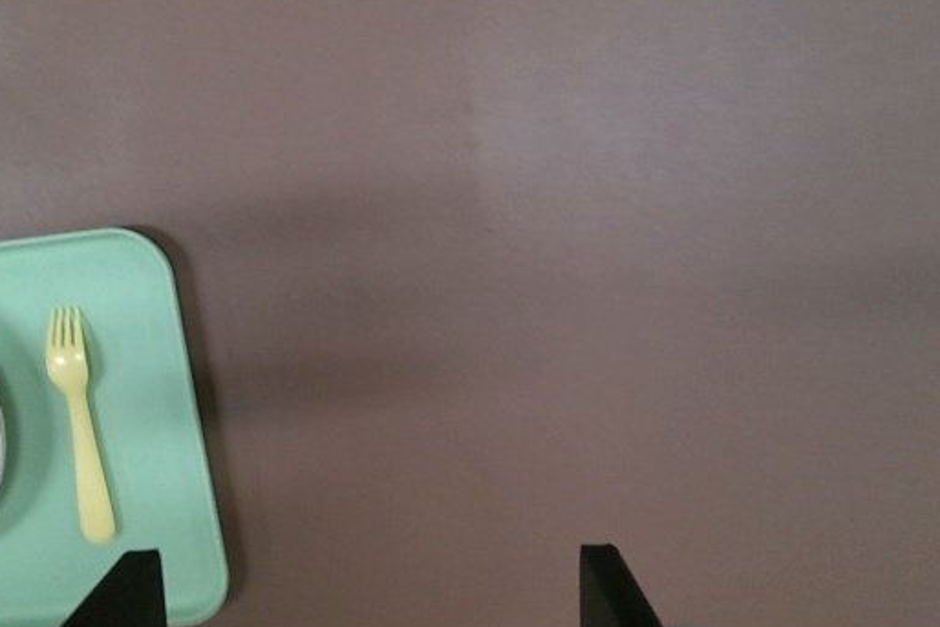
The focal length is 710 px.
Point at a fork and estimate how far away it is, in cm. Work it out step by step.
Pixel: (68, 364)
Edges: (58, 308), (96, 542)
Apparent span = √((96 − 58)² + (542 − 308)²) = 237 px
Real span ≈ 15.7 cm
Depth = focal length × real span / apparent span = 710 × 15.7 / 237 = 47.0 cm
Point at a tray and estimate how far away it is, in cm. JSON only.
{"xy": [32, 565], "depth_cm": 47.3}
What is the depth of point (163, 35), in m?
0.41
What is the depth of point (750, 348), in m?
0.42
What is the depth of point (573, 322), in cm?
42.9
